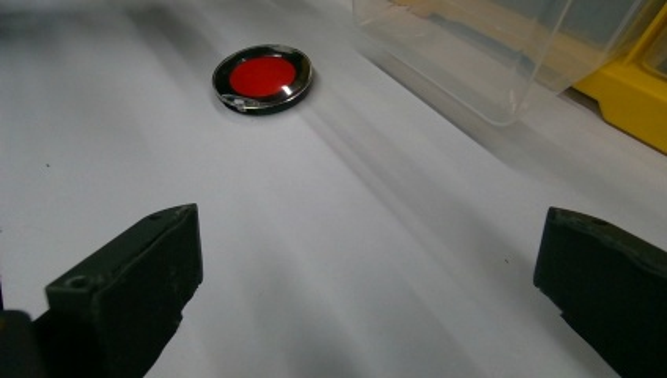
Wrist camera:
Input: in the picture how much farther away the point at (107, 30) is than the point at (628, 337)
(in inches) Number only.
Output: 7.7
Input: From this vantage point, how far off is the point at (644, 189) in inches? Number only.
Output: 6.4
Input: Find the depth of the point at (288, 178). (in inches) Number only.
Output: 6.7
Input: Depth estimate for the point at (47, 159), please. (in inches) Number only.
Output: 7.3
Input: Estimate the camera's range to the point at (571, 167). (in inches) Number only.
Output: 6.7
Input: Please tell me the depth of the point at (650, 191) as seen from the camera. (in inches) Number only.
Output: 6.3
